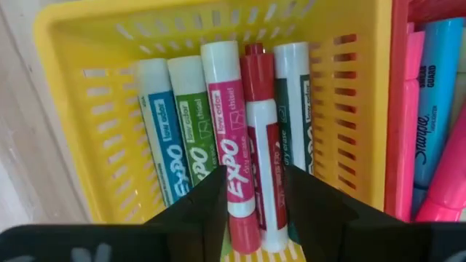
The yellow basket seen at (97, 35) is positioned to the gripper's left.
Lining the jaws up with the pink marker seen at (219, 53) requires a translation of 2 cm to the left and 5 cm up.
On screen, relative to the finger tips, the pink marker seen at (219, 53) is higher.
